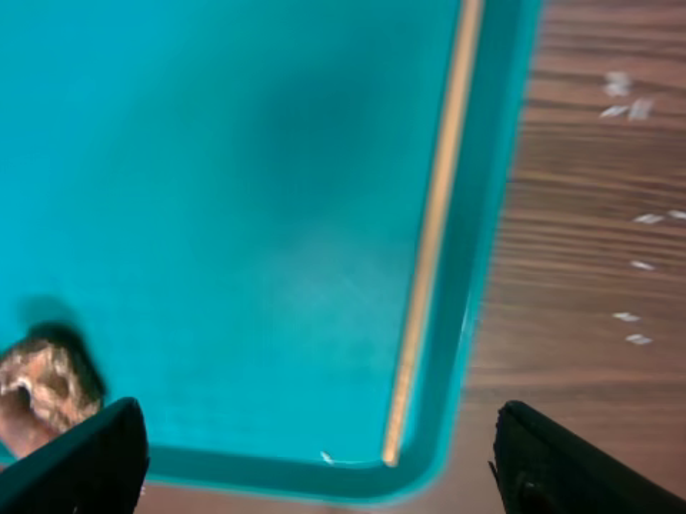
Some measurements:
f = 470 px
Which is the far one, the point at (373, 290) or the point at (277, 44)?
point at (373, 290)
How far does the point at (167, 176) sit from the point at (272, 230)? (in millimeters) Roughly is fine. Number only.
48
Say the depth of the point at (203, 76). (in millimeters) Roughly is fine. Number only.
168
